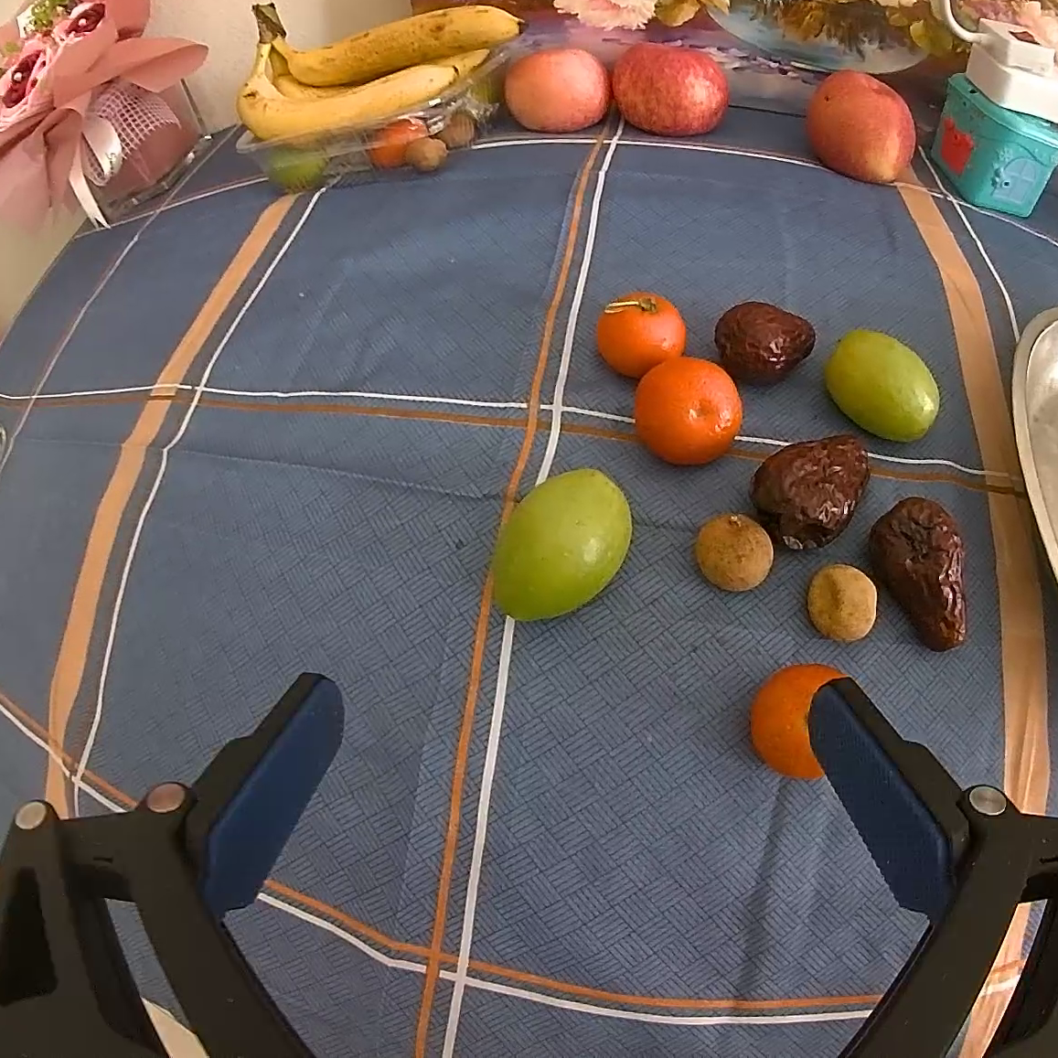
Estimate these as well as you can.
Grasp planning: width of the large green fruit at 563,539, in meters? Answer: 0.036 meters
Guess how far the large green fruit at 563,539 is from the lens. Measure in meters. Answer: 0.166 meters
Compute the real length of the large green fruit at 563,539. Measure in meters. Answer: 0.053 meters
